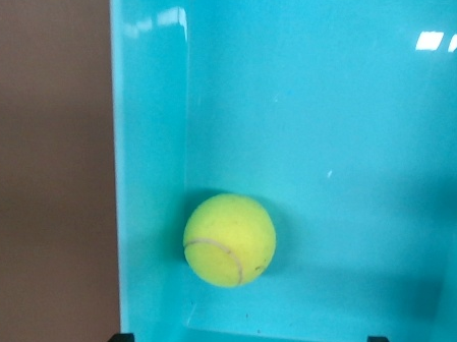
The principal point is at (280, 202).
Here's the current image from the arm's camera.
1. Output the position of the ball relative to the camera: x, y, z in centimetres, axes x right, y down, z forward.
-3.1, 2.3, 24.4
